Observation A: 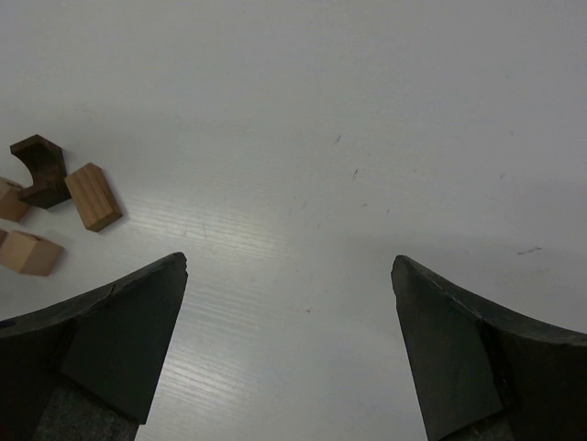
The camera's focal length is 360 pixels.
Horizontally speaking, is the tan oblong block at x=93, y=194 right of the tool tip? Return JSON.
{"result": false}
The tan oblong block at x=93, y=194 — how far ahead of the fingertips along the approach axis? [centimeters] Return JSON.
{"result_cm": 14.2}
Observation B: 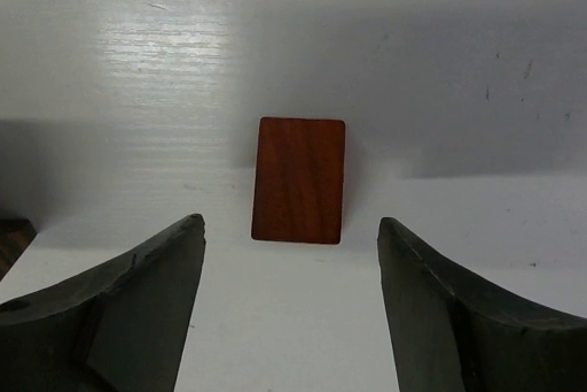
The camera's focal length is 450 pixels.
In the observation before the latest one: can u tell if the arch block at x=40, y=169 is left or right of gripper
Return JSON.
{"result": "left"}
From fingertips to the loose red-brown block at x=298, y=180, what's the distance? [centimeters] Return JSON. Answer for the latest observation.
{"result_cm": 1.7}
